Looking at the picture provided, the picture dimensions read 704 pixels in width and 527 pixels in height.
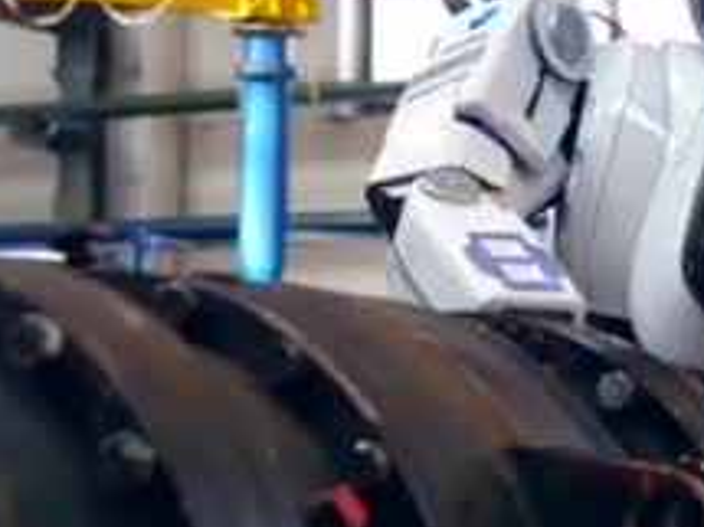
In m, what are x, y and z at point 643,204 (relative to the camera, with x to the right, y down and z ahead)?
(0.35, -0.07, 3.35)

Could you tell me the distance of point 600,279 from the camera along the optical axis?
3.34m

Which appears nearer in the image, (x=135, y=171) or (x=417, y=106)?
(x=417, y=106)

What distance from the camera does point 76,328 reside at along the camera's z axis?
1200 mm

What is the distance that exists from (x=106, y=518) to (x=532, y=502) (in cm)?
30

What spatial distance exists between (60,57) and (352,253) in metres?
1.67

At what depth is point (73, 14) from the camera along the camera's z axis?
41.2 feet

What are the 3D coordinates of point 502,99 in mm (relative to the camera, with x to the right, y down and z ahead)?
(186, -202, 3399)

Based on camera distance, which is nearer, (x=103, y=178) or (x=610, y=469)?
(x=610, y=469)

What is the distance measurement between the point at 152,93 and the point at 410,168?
30.4 ft

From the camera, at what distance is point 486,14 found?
11.5 ft

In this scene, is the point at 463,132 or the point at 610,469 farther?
the point at 463,132

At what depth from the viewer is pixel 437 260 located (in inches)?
116

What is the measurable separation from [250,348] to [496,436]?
155 millimetres

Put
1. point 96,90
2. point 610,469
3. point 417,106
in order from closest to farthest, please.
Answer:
point 610,469, point 417,106, point 96,90

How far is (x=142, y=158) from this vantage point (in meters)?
12.7

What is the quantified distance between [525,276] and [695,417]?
47.1 inches

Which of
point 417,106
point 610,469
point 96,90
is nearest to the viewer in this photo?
point 610,469

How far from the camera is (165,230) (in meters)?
12.2

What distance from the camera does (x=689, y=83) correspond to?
3.37 metres

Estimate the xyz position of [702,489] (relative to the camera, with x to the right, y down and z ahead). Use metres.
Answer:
(0.17, 0.11, 1.37)

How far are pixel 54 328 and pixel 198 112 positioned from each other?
36.9 ft

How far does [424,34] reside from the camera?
12.3 m
